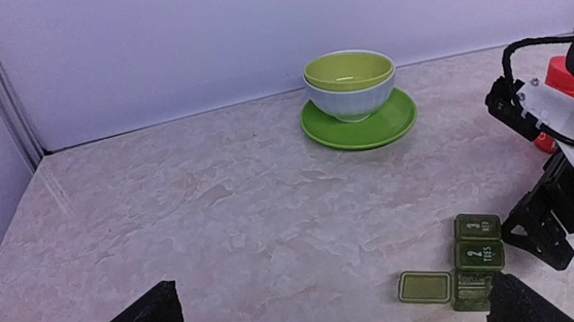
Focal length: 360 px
I need to move sideways to line up with the containers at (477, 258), and the move is 11.5 cm to the right.
Right now, the saucer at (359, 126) is 37.2 cm from the gripper tips.
Along where the gripper points, the separation between its tips and the containers is 12.2 cm.
